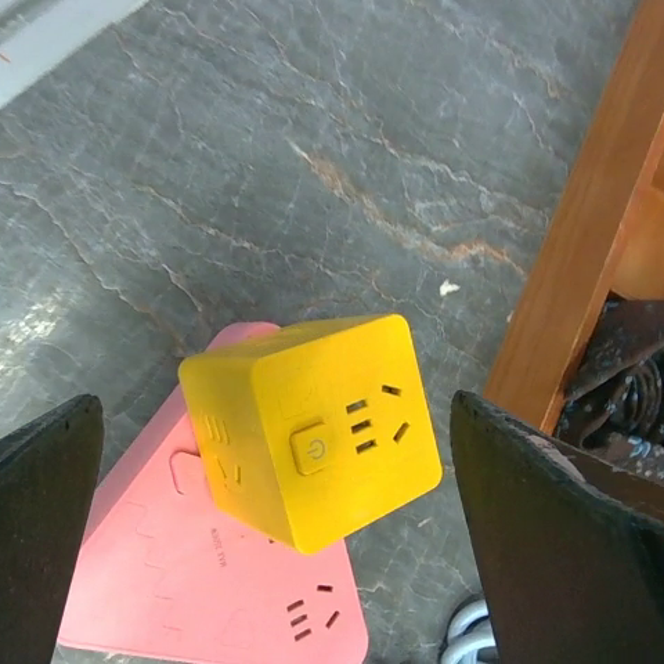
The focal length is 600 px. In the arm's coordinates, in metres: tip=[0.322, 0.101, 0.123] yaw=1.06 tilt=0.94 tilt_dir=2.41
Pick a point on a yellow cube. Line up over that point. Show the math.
Yellow cube: pixel (307, 401)
Spot straight below the gripper: (257, 402)
Error right in the image: about 0.015 m
Error up in the image: about -0.001 m
Image right, in the arm's axes = (cos(yaw), sin(yaw)) = (cos(1.06), sin(1.06)) = (0.489, 0.872)
Image up, in the arm's axes = (-sin(yaw), cos(yaw)) = (-0.872, 0.489)
Move = error right * image right + error up * image up = 0.015 * (0.489, 0.872) + (-0.001) * (-0.872, 0.489) = (0.008, 0.013) m
Target = tip + move = (0.322, 0.101) + (0.008, 0.013) = (0.330, 0.114) m
Length of the move = sqrt(0.008^2 + 0.013^2) = 0.015 m
Already lined up (within 0.02 m)? 0.015 < 0.02, so yes
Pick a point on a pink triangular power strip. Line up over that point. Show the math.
Pink triangular power strip: pixel (197, 594)
Spot straight below the gripper: (257, 402)
Error right in the image: about -0.009 m
Error up in the image: about -0.074 m
Image right, in the arm's axes = (cos(yaw), sin(yaw)) = (cos(1.06), sin(1.06)) = (0.489, 0.872)
Image up, in the arm's axes = (-sin(yaw), cos(yaw)) = (-0.872, 0.489)
Move = error right * image right + error up * image up = -0.009 * (0.489, 0.872) + (-0.074) * (-0.872, 0.489) = (0.060, -0.044) m
Target = tip + move = (0.322, 0.101) + (0.060, -0.044) = (0.382, 0.057) m
Length of the move = sqrt(0.060^2 + (-0.044)^2) = 0.074 m
Already lined up (within 0.02 m)? 0.074 >= 0.02, so no
